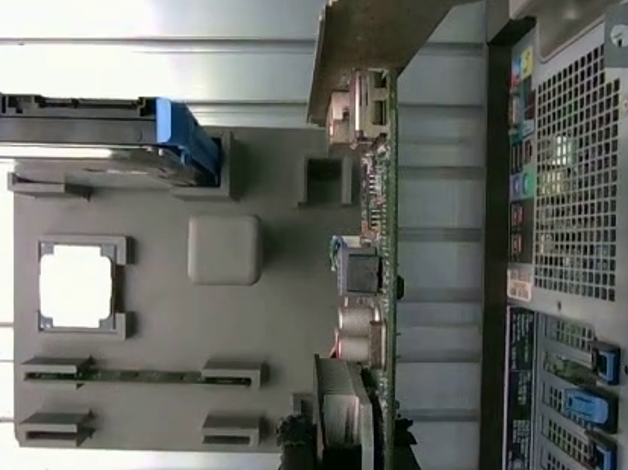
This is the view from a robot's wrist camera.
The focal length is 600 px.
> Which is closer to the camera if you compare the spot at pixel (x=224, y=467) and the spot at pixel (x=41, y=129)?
spot at pixel (x=41, y=129)
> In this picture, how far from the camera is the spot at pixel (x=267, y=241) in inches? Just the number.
14.9
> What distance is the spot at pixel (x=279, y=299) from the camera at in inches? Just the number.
14.9
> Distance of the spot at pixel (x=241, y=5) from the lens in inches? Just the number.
15.1
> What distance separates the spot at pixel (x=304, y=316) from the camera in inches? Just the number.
14.9
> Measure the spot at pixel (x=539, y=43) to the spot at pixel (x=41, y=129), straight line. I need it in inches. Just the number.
10.2
